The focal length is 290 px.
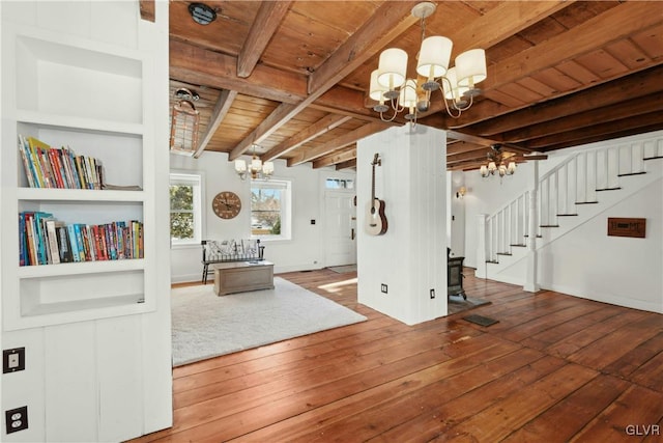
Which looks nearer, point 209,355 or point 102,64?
point 102,64

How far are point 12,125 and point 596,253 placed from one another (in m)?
6.44

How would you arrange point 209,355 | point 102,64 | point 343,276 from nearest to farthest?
point 102,64, point 209,355, point 343,276

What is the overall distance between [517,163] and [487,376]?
4.98 m

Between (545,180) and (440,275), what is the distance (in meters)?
3.17

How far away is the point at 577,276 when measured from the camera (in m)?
4.61

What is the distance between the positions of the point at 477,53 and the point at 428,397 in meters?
2.24

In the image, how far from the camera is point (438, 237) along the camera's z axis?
142 inches

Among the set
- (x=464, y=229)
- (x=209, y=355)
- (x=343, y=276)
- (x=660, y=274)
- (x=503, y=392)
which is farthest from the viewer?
(x=464, y=229)

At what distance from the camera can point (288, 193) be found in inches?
262

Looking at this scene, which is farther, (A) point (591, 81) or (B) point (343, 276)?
(B) point (343, 276)

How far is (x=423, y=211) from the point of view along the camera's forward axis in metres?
3.45

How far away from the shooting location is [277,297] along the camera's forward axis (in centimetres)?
445

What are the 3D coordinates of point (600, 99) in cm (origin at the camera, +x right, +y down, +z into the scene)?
(265, -120, 285)

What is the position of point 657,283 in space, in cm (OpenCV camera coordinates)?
(432, 82, 383)

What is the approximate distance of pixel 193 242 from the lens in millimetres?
5758

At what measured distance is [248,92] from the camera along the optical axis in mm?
2561

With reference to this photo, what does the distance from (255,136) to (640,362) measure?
16.1 ft

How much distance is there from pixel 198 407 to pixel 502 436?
1.91 meters

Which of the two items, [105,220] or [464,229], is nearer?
[105,220]

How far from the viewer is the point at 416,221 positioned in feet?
11.2

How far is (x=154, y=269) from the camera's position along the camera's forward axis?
5.52 ft

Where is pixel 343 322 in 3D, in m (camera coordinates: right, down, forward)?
(0.14, 1.19, 3.41)
